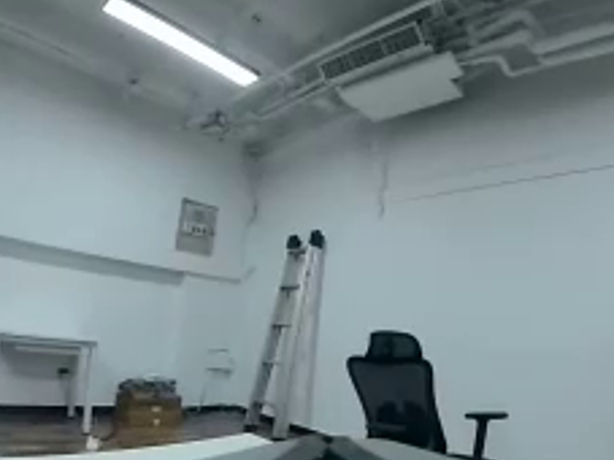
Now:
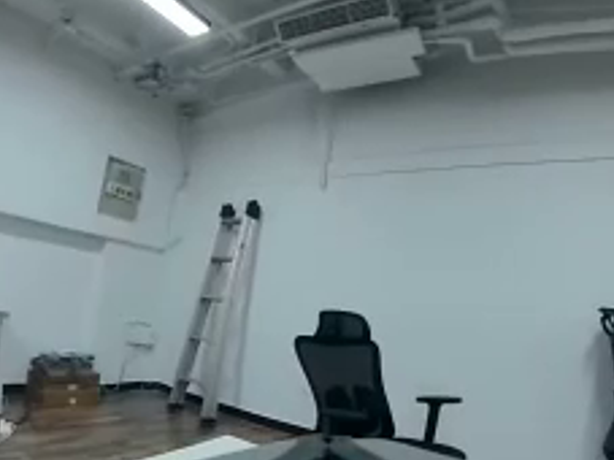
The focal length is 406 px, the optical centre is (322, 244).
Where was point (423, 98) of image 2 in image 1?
[471, 118]
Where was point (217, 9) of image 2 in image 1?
[266, 57]
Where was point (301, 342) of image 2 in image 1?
[354, 361]
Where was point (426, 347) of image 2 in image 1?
[485, 365]
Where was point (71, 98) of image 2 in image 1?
[145, 149]
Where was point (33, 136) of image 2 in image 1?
[114, 185]
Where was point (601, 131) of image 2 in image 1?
out of view
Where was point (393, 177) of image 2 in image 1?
[446, 198]
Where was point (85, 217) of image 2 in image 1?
[163, 254]
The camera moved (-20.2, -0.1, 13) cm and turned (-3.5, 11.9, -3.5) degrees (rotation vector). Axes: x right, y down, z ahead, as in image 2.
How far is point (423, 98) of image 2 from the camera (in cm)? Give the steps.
In image 1: (471, 118)
Lens distortion: too large to triangulate
Depth ≈ 301.6 cm
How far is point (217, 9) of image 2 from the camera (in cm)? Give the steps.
In image 1: (266, 57)
Lens distortion: too large to triangulate
Depth ≈ 284.6 cm
